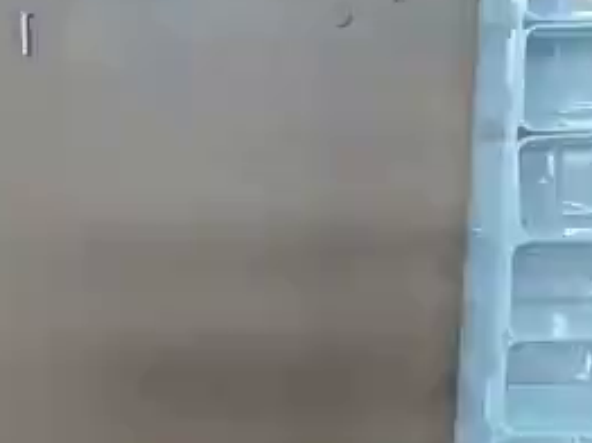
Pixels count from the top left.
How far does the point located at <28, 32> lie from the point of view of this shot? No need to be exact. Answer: approximately 54 cm
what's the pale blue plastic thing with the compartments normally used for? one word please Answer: storage
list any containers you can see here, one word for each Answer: tray
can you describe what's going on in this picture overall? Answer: it's a view of a mostly bare grey-brown surface with a light blue plastic tray split into compartments along the right side. there's a tiny shiny metal piece near the top left and a couple of small dark bits at the top edge.
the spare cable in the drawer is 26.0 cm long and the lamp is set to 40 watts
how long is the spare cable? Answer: 26.0 cm
